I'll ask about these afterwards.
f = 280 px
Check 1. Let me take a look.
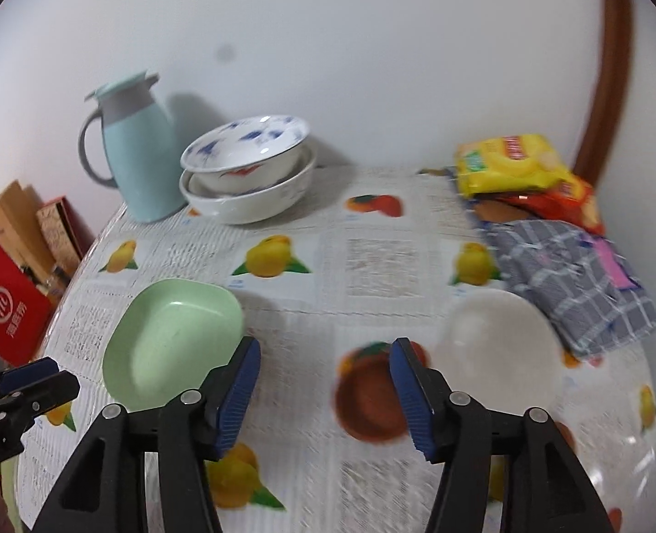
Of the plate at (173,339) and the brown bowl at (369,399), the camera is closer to the brown bowl.
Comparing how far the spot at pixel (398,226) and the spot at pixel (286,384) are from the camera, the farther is the spot at pixel (398,226).
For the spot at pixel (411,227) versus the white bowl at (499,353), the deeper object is the spot at pixel (411,227).
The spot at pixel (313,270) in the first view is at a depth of 31.3 cm.
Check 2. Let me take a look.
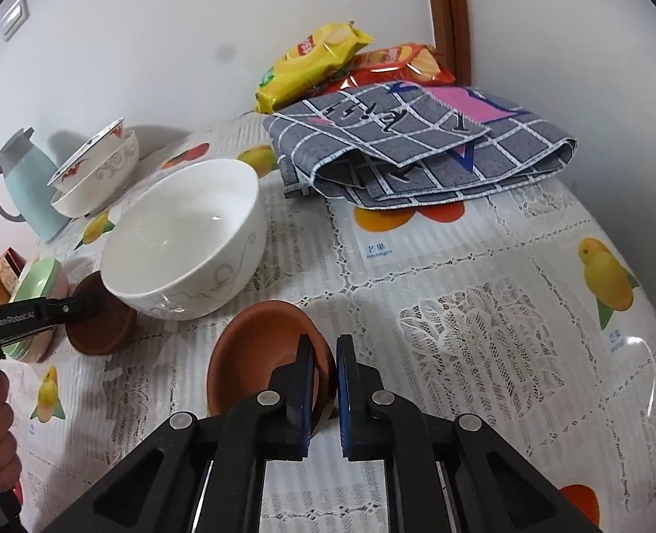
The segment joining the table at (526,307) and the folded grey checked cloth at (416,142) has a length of 14.6 cm.
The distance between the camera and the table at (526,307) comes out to 13.1 cm.
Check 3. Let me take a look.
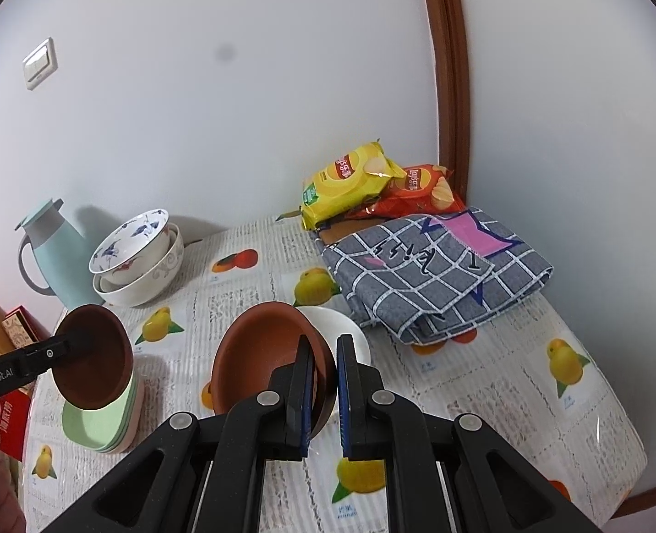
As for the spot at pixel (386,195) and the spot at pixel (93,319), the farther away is the spot at pixel (386,195).
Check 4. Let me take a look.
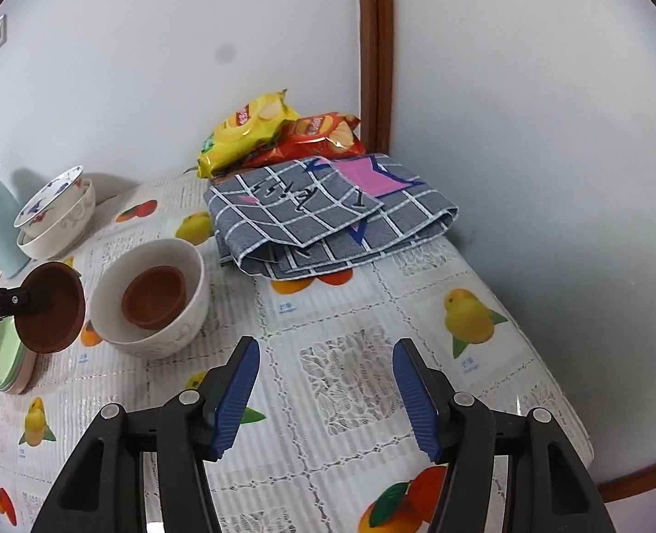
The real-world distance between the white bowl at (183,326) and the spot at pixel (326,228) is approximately 16.6 cm.
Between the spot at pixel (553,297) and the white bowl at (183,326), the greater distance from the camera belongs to the spot at pixel (553,297).
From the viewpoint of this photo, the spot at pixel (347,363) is 21.7 cm away.
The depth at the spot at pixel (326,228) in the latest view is 28.5 cm.
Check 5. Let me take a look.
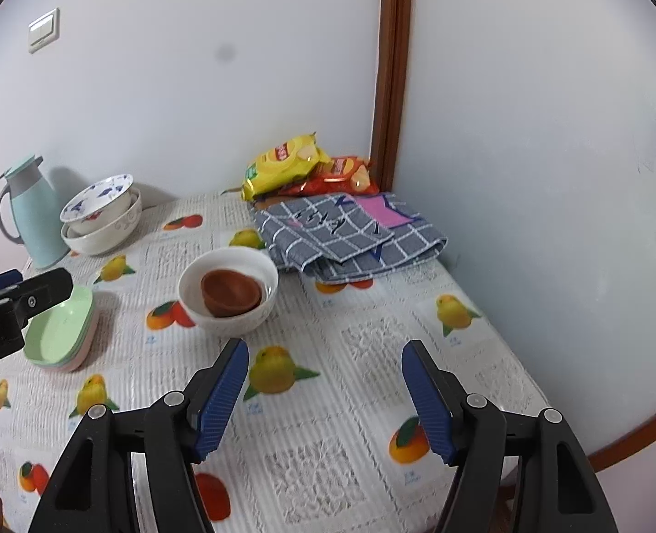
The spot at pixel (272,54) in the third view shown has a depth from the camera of 38.6 cm.
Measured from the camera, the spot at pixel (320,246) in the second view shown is 19.4 cm away.
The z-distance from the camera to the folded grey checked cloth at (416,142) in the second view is 20.1 cm.
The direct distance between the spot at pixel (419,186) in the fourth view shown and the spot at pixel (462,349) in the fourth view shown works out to 19.9 cm.
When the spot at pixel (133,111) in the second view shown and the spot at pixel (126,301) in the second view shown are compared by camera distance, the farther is the spot at pixel (133,111) in the second view shown.
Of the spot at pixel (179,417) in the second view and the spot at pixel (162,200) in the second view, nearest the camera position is the spot at pixel (179,417) in the second view.
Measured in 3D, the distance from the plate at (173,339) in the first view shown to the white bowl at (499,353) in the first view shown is 31.0 cm.
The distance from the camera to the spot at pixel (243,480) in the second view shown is 4.5 cm.
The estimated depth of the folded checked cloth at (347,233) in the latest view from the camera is 44.1 cm.
